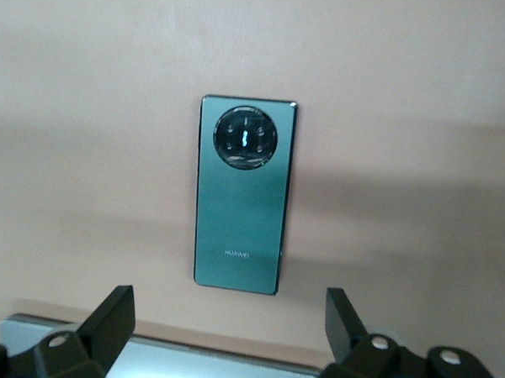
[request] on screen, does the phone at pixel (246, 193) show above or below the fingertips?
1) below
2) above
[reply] 2) above
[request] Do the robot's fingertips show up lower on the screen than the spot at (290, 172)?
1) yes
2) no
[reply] 1) yes
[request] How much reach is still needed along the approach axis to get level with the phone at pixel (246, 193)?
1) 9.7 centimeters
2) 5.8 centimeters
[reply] 1) 9.7 centimeters
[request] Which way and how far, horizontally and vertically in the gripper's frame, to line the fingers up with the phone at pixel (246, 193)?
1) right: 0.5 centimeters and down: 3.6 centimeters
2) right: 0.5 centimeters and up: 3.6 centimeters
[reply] 2) right: 0.5 centimeters and up: 3.6 centimeters
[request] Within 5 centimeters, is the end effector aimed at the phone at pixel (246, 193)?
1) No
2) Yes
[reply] 2) Yes
